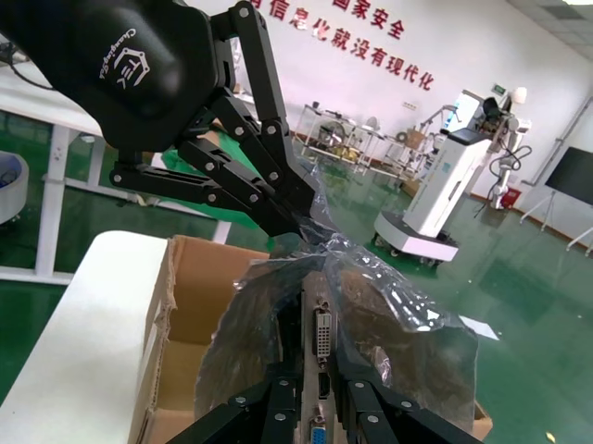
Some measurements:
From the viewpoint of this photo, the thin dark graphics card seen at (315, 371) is 0.15 m away.
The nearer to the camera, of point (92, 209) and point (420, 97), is point (92, 209).
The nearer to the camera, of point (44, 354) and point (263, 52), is point (263, 52).
